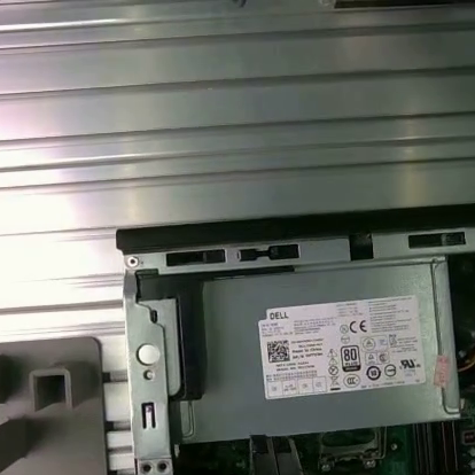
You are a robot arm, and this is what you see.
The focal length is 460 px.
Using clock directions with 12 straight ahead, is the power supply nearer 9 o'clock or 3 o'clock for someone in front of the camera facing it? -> 9 o'clock
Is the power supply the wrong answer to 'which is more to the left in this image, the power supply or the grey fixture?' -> yes
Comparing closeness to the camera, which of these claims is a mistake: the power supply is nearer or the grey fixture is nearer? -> the grey fixture is nearer
